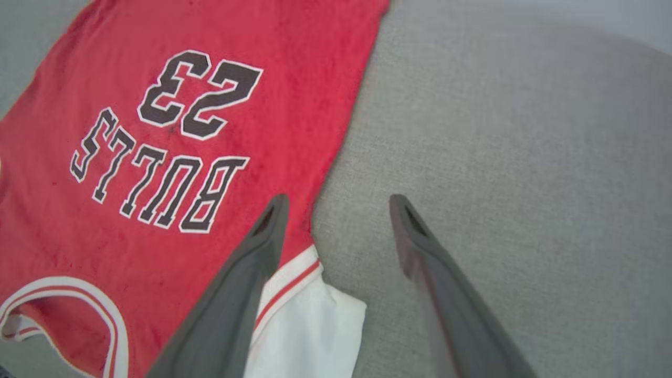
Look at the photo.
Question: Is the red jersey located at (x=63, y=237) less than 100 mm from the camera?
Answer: No

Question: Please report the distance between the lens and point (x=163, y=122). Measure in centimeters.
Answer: 22.2 cm

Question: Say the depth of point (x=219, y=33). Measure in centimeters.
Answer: 25.0 cm

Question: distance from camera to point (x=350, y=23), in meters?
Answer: 0.248 m

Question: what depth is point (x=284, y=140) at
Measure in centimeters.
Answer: 21.2 cm

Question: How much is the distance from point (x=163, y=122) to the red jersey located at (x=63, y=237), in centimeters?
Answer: 12.7 cm

